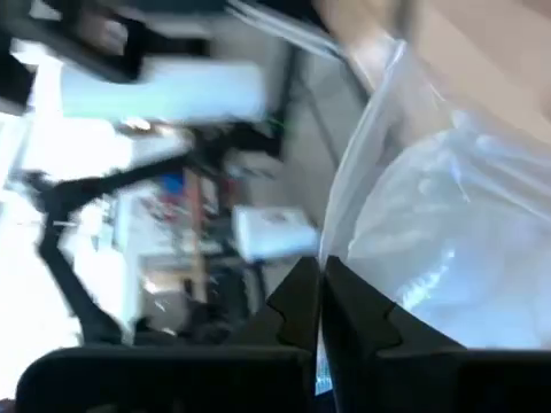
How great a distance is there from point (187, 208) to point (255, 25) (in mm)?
3318

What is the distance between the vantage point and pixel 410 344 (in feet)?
0.191

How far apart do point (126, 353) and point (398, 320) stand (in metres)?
0.048

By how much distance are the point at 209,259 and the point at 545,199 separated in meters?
3.475

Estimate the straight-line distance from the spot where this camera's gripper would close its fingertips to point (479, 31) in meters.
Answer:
0.207

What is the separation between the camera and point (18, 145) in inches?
126.09

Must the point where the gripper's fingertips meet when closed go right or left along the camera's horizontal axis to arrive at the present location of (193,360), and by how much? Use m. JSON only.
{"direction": "left", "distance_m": 0.021}

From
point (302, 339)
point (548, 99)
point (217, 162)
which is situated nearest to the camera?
point (302, 339)

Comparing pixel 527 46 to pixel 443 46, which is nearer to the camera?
pixel 527 46

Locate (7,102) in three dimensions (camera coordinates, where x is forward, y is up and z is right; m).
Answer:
(0.193, 0.053, -0.138)

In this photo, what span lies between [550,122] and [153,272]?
4.451 m

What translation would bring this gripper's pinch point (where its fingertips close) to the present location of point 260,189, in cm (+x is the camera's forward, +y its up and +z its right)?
(384.2, 19.4, -17.5)

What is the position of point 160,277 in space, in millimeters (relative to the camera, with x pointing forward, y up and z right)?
(4300, -813, -1325)

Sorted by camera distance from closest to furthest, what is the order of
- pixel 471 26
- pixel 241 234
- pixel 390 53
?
pixel 471 26 < pixel 390 53 < pixel 241 234

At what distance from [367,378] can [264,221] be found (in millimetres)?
2856

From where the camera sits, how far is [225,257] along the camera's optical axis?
3.570 metres

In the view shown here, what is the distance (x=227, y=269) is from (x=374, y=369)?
3544 mm

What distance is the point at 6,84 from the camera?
19.1 cm

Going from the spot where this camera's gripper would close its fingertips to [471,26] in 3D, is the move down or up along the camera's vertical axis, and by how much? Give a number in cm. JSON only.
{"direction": "up", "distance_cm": 13.3}

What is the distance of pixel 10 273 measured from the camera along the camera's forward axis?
3112mm

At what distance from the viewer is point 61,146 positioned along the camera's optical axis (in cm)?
366.9

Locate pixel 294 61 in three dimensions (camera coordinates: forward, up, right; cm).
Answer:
(56.5, 22.1, 2.9)

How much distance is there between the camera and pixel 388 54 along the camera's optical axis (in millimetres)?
328

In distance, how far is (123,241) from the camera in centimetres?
430.6

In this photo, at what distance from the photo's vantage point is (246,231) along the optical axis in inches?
112.76

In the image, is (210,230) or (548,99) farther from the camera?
(210,230)

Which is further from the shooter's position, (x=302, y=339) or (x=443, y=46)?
(x=443, y=46)
